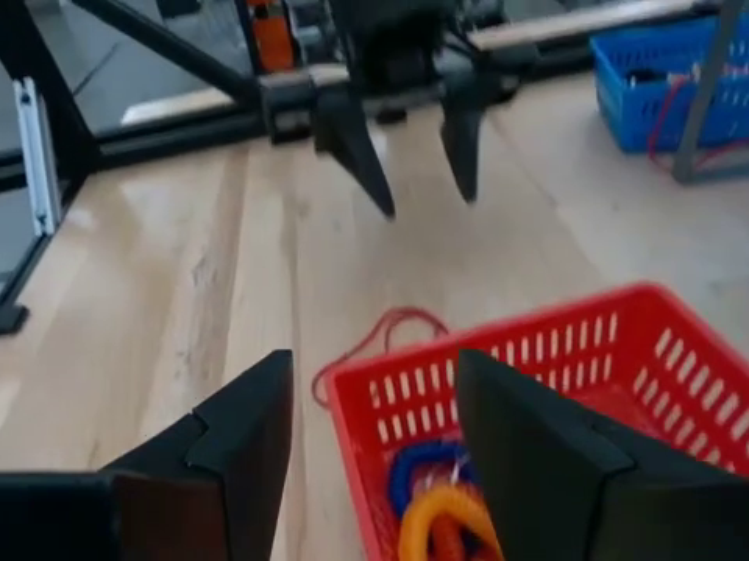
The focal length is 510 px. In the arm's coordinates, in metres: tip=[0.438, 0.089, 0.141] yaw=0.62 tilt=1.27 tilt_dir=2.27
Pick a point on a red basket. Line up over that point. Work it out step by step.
Red basket: at (618, 348)
Going straight down, the gripper lands: below the image
Gap right in the image ≈ 0.103 m
Gap up in the image ≈ 0.090 m
Image right, in the arm's axes = (cos(yaw), sin(yaw)) = (cos(0.62), sin(0.62)) = (0.814, 0.581)
Image up, in the arm's axes = (-sin(yaw), cos(yaw)) = (-0.581, 0.814)
Move = gap right × image right + gap up × image up = 0.103 × (0.814, 0.581) + 0.090 × (-0.581, 0.814) = (0.032, 0.133) m
Goal = tip + move = (0.438, 0.089) + (0.032, 0.133) = (0.470, 0.222) m
Distance to move = √(0.032² + 0.133²) = 0.137 m
Lined up before the move (within 0.02 m)? 0.137 ≥ 0.02, so no
